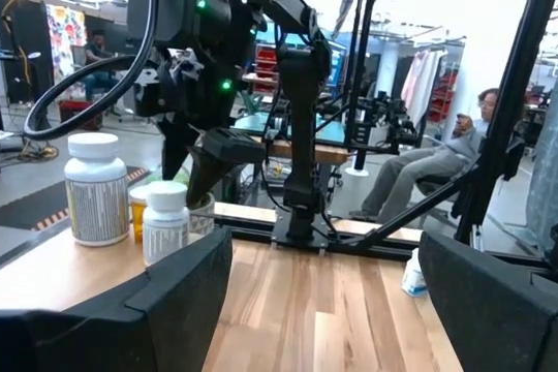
Input: Can you see if the large white bottle at <95, 186> is left of the fingertips?
Output: Yes.
Input: Would the gripper still be short of the large white bottle at <95, 186> after advancing 38 centimeters in the direction it points?
Output: No.
